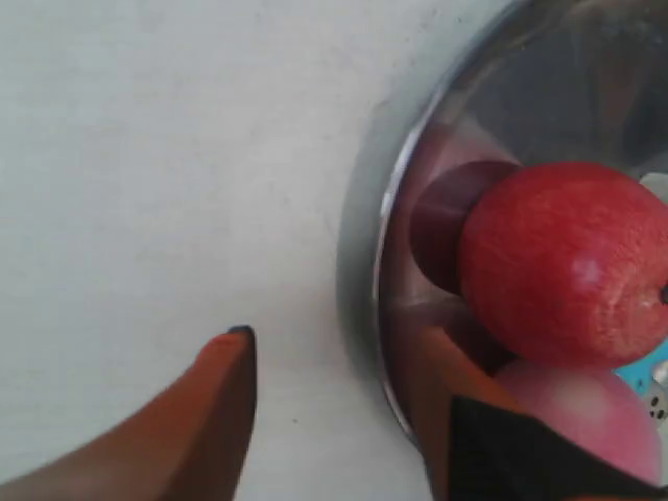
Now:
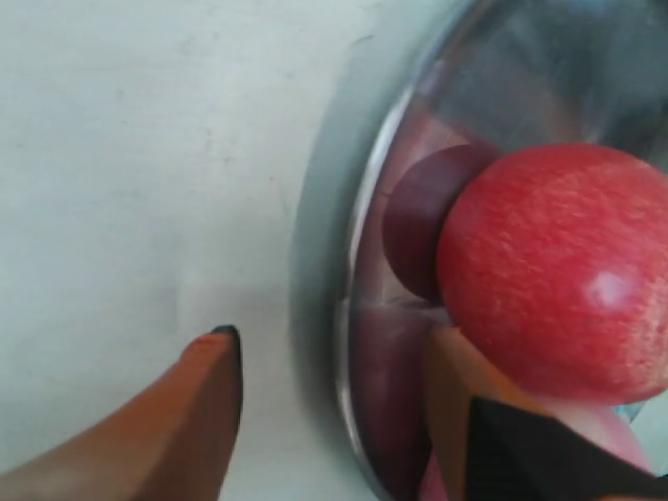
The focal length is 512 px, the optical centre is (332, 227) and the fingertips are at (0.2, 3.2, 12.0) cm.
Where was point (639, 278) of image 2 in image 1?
[594, 268]
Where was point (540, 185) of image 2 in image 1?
[522, 201]
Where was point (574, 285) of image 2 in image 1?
[544, 277]
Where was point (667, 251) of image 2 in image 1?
[616, 246]
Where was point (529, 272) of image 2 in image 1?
[512, 268]
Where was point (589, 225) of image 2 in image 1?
[555, 231]
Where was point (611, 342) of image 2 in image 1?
[575, 319]
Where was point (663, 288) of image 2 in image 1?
[614, 275]
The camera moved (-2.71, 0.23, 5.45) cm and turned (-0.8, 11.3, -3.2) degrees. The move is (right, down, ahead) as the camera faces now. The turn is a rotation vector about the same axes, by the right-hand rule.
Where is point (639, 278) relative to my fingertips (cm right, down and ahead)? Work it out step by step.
In image 1: (594, 268)
Lens distortion: small
With the camera's turn undone = (594, 268) rotated by (0.8, -11.3, 3.2) degrees = (474, 269)
Disparity in x = 474 - 639 = -165 px
Pixels from centre = 474 - 332 = 142 px
Depth = (focal length * move right - pixels from centre * move ahead) / disparity = (512 * (-2.71) - 142 * 5.45) / (-165) = (-1387.52 - 773.9) / (-165) = -2161.42 / (-165) = 13.1 cm
Right of the camera: about 7.7 cm
Down from the camera: about 1.3 cm
Offset = (right, down, depth) - fingertips = (7.7, 1.3, 13.1) - (0.2, 3.2, 12.0) = (7.5, -1.9, 1.1) cm
Is that point where the fingertips would close? no
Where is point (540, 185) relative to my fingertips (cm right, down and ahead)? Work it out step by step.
In image 1: (522, 201)
Lens distortion: small
With the camera's turn undone = (522, 201) rotated by (0.8, -11.3, 3.2) degrees = (415, 203)
Disparity in x = 415 - 540 = -125 px
Pixels from centre = 415 - 332 = 83 px
Depth = (focal length * move right - pixels from centre * move ahead) / disparity = (512 * (-2.71) - 83 * 5.45) / (-125) = (-1387.52 - 452.35) / (-125) = -1839.87 / (-125) = 14.7 cm
Right of the camera = (x - centre x) * depth / focal length = (540 - 332) * 14.7 / 512 = 6.0 cm
Down from the camera = (y - centre y) * depth / focal length = (185 - 227) * 14.7 / 512 = -1.2 cm
Offset = (right, down, depth) - fingertips = (6.0, -1.2, 14.7) - (0.2, 3.2, 12.0) = (5.8, -4.4, 2.7) cm
Is that point where the fingertips would close? no
